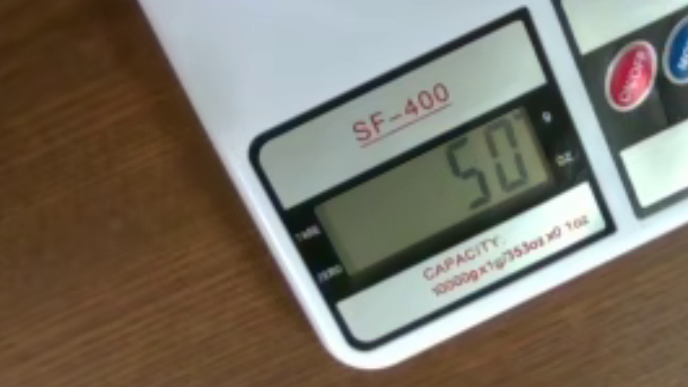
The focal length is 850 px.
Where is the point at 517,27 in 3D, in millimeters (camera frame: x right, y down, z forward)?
(38, -36, 182)

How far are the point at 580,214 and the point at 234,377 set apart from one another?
94 mm

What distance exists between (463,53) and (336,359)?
0.271 ft

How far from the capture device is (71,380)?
21.4 cm

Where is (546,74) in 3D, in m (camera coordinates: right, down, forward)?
(0.045, -0.026, 0.184)

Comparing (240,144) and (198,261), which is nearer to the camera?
(240,144)

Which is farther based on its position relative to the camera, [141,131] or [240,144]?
[141,131]

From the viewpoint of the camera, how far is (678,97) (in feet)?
0.610

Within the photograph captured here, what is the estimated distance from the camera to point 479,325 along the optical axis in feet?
0.690

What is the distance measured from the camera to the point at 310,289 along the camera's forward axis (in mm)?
192

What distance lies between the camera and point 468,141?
0.187 metres

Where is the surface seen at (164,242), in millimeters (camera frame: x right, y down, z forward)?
(-43, 12, 211)

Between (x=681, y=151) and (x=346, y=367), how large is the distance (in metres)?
0.097

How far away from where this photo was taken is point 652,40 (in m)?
0.183

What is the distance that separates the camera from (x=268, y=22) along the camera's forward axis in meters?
0.181

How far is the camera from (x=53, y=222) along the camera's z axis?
211mm

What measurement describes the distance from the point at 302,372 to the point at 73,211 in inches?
2.65

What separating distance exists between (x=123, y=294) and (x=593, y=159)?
0.385 ft

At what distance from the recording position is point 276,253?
19.1cm

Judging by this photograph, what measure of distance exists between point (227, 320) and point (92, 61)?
69 mm

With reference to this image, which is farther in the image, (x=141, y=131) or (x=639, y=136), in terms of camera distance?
(x=141, y=131)
